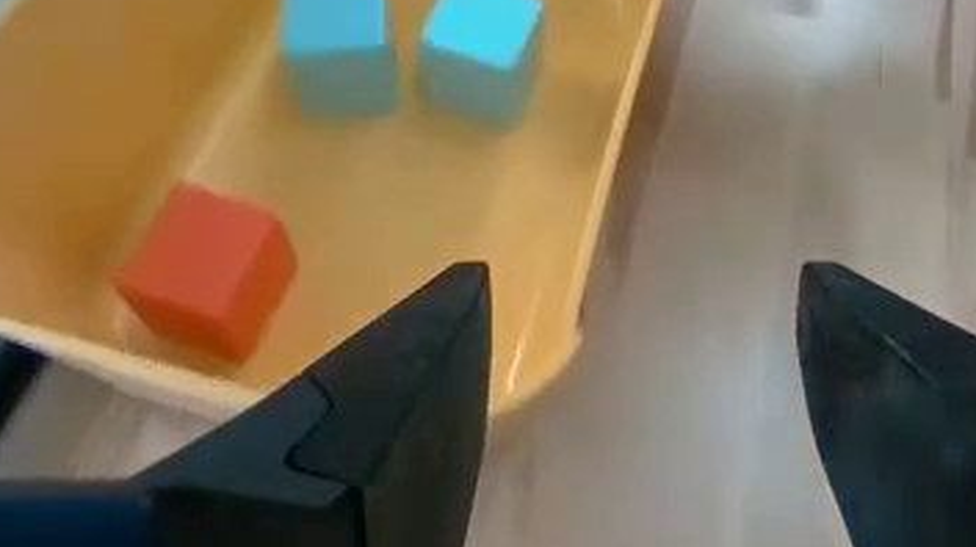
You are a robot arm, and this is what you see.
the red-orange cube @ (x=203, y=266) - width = 38mm.
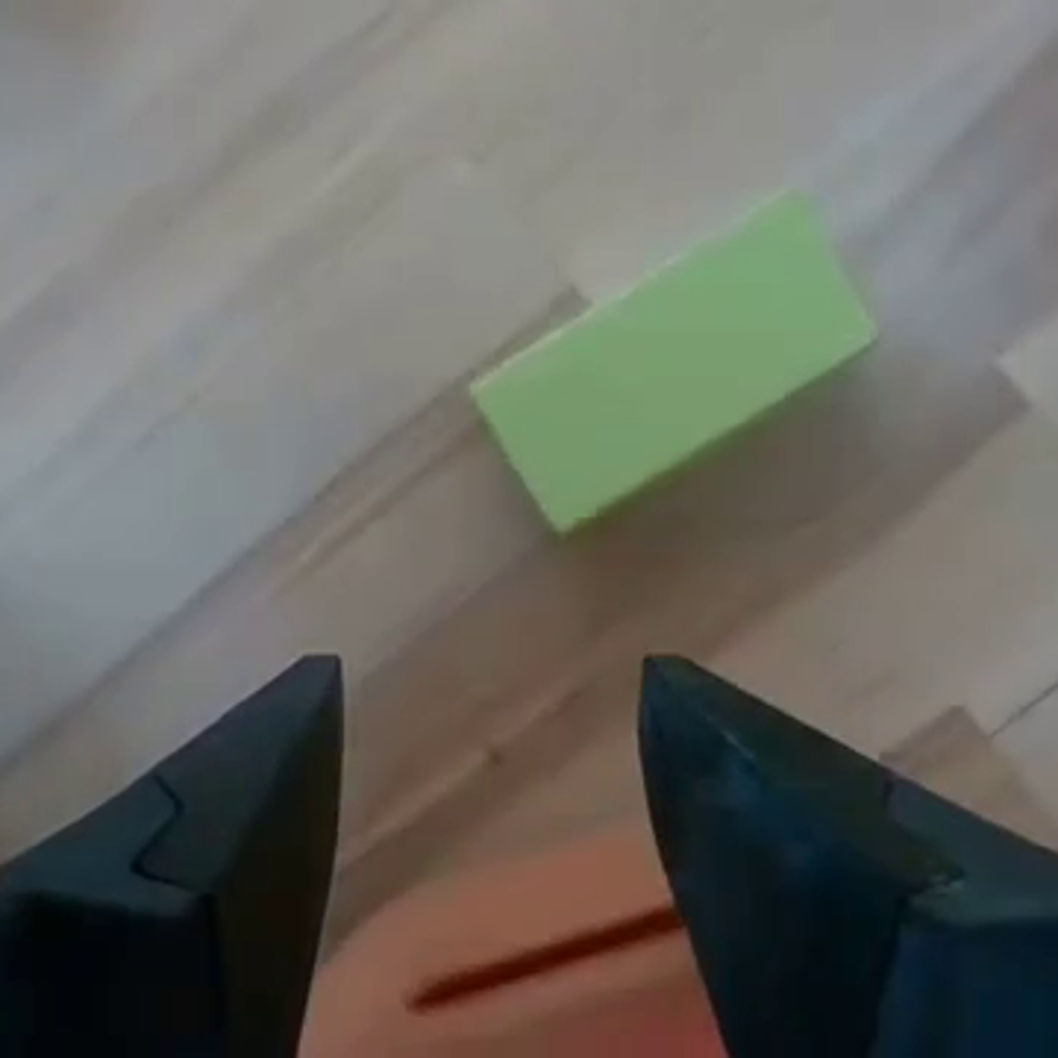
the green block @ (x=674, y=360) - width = 28mm.
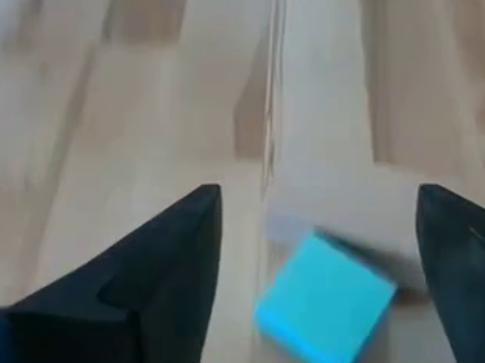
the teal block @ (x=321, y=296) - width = 31mm.
